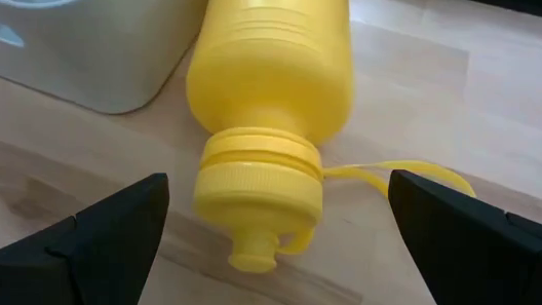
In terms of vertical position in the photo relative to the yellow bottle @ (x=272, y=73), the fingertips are further down.
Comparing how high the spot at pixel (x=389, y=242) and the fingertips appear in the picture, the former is lower.
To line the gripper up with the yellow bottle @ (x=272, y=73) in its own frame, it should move 0.5 cm to the left and 3.3 cm up.
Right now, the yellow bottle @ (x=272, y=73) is 4.1 cm from the gripper tips.
